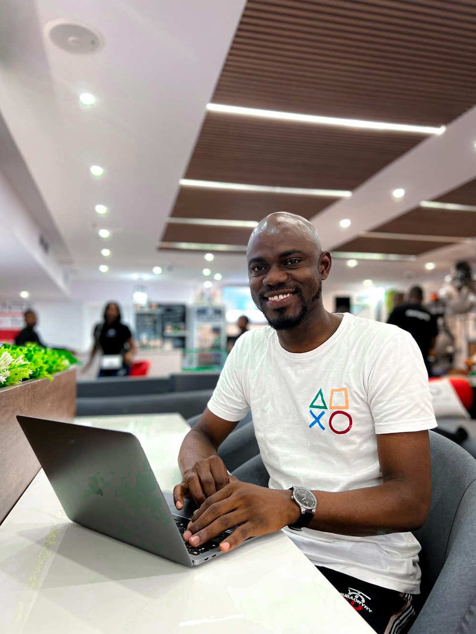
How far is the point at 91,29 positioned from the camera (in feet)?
8.29

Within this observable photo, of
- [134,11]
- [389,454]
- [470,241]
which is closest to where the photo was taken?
[389,454]

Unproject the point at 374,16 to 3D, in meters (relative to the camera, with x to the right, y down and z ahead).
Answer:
(0.75, -1.66, 2.62)

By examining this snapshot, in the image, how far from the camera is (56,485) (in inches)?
37.2

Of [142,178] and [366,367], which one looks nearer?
[366,367]

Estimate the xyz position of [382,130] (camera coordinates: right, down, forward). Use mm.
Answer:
(1213, -1563, 3968)

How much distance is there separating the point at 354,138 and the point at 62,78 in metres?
2.41

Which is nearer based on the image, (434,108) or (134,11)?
(134,11)

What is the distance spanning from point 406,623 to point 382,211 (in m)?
5.75

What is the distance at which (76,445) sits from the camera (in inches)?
32.2

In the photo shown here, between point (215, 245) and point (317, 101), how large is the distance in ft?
16.5

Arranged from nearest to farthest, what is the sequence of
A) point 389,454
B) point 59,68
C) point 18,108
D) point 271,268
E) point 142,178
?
point 389,454, point 271,268, point 59,68, point 18,108, point 142,178

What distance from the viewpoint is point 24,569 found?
75 cm

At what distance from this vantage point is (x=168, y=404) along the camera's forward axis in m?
3.72

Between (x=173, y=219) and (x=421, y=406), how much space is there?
6025mm

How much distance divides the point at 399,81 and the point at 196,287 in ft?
34.3

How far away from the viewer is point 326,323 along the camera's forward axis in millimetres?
1263

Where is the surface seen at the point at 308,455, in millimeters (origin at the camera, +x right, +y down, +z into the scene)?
(173, 339, 1156)

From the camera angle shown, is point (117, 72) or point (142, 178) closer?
point (117, 72)

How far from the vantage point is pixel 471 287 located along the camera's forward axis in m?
8.56

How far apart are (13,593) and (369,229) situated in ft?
22.9

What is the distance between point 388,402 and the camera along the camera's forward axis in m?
1.04

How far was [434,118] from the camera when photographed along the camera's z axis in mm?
3769
